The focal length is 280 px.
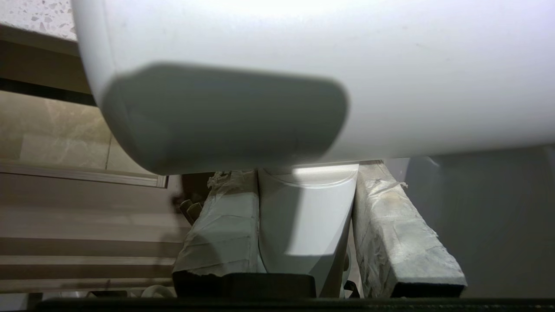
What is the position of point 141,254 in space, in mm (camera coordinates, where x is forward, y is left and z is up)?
(670, 334, -235)

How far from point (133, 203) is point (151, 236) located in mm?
99

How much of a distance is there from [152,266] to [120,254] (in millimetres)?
83

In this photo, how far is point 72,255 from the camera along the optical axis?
0.612m

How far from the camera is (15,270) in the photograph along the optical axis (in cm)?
54.9

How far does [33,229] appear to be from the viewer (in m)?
0.621

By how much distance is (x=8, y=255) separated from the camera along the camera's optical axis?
0.574m

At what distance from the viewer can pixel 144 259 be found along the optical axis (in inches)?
26.02

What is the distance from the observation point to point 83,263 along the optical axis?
1.971 ft

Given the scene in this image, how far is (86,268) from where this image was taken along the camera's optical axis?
23.30 inches

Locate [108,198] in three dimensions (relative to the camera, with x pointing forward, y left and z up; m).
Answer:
(0.669, 0.414, -0.101)

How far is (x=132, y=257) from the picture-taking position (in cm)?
65.7

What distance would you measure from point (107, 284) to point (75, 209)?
0.202 metres

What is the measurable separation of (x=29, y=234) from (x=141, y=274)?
0.270 m

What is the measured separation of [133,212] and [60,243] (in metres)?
0.164

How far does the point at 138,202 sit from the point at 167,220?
0.280 ft

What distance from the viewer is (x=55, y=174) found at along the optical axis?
2.045 feet

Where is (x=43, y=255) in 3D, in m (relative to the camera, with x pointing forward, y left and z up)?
(0.596, 0.509, -0.212)
